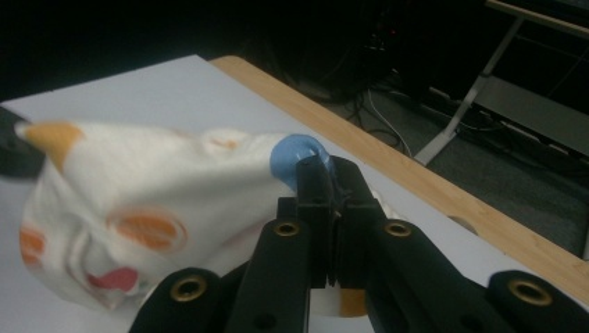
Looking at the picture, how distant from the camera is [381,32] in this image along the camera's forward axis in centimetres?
177.5

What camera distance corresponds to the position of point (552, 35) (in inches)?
52.95

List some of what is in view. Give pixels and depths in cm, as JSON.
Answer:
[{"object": "cloth", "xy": [139, 208], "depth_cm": 11.5}]

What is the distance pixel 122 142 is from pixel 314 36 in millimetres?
1566

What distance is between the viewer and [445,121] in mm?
1824

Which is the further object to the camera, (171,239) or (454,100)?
(454,100)

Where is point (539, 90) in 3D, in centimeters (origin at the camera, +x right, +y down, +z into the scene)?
(121.6, -37.3, 148.4)

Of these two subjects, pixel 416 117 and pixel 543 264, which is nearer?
pixel 543 264

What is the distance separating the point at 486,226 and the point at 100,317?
0.460 m

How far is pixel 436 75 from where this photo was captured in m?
1.796

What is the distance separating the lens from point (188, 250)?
13.7cm

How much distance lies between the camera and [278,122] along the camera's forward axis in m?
0.475

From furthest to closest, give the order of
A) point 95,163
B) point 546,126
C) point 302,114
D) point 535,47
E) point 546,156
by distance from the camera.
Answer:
point 546,156, point 546,126, point 535,47, point 302,114, point 95,163

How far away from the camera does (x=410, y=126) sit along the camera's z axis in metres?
1.726

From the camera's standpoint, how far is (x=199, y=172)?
112mm

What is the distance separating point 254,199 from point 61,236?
80mm

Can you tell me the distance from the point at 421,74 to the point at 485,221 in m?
1.614

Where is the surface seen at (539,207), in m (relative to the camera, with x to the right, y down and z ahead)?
(1.161, 0.196, 1.416)
